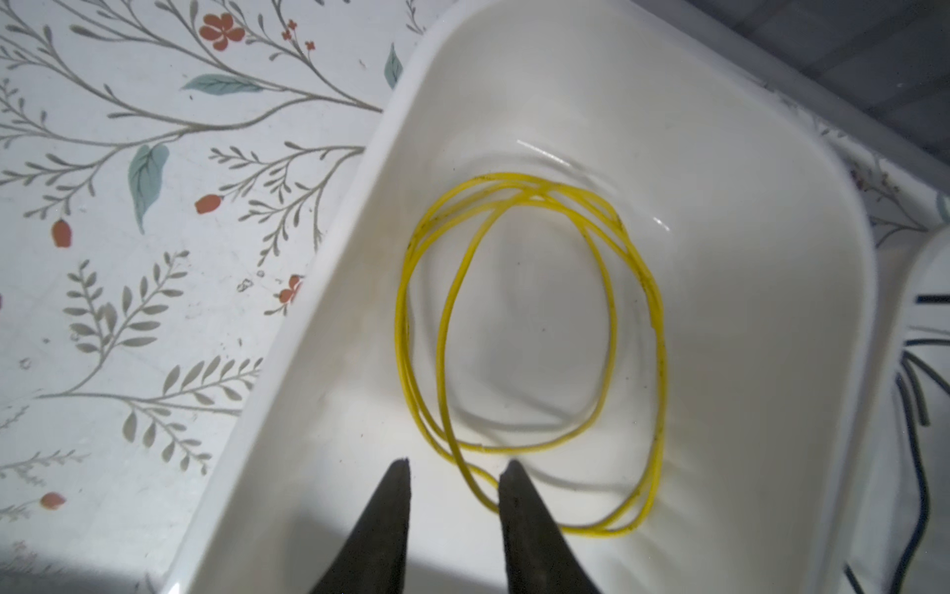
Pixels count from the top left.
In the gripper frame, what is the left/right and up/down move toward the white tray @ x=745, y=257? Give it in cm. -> 12.3 right, 3.6 up
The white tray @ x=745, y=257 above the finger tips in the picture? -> yes
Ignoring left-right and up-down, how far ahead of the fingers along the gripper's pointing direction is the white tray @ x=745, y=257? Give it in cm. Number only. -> 6.8
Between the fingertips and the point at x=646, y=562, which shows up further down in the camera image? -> the point at x=646, y=562
